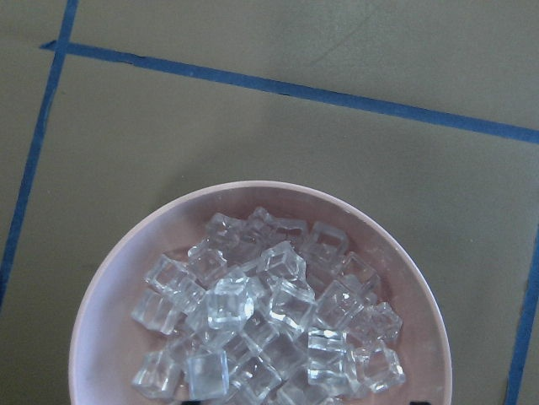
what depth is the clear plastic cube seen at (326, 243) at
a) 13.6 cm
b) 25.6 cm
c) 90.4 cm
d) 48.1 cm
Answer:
b) 25.6 cm
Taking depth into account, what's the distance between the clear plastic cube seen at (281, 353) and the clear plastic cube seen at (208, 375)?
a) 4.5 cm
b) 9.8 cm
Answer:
a) 4.5 cm
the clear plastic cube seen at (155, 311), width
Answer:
3.0 cm.
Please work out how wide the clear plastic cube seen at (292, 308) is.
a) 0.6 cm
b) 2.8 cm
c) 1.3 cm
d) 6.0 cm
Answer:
b) 2.8 cm
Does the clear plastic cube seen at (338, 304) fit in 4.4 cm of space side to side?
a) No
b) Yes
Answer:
b) Yes
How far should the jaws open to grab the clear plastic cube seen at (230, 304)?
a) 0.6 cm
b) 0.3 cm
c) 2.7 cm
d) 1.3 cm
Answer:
c) 2.7 cm
